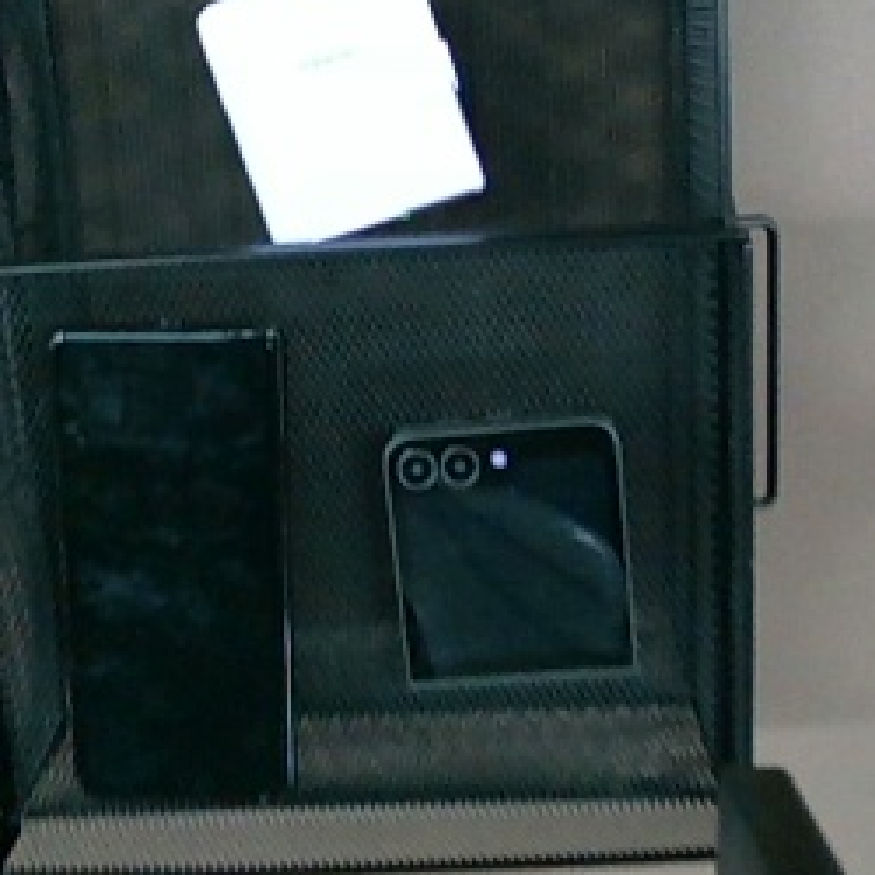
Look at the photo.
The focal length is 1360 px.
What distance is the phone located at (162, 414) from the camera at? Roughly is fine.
The distance between the lens and the phone located at (162, 414) is 42 cm.

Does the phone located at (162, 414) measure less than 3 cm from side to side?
no

